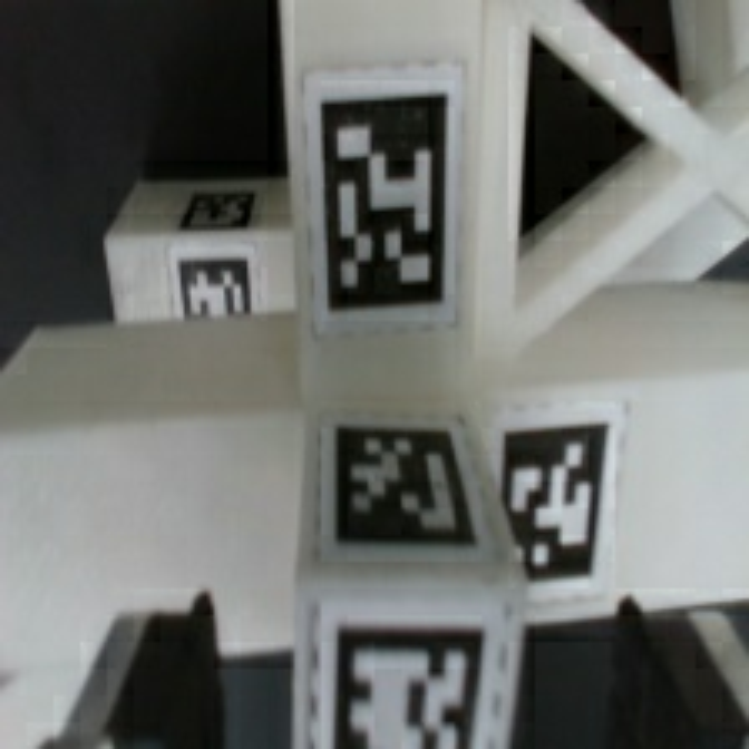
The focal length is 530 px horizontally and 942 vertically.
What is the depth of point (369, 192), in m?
0.088
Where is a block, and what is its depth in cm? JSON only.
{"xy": [409, 590], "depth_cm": 7.1}
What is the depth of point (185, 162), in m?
0.179
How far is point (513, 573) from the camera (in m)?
0.073
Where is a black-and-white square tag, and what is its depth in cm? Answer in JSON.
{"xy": [382, 145], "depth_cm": 8.6}
